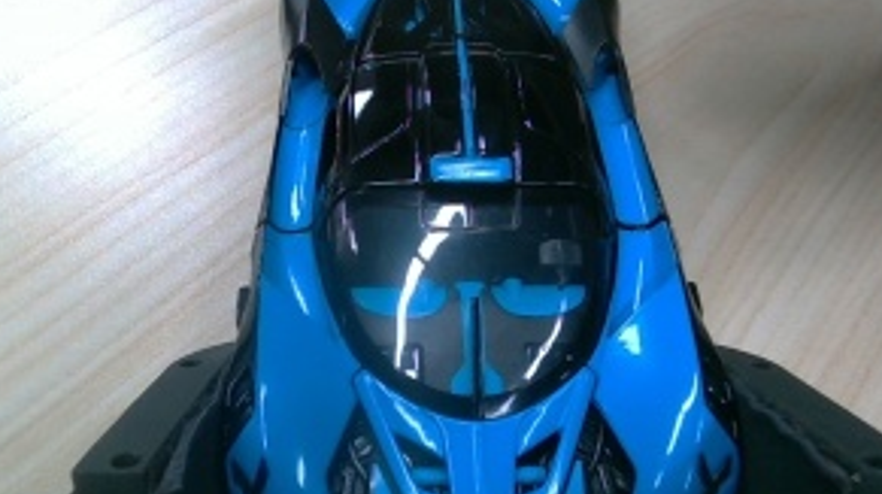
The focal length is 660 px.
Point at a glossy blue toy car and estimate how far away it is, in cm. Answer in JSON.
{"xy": [483, 459], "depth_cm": 7.3}
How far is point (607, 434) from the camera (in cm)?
7.5
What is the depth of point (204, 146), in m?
0.14
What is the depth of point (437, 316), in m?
0.08
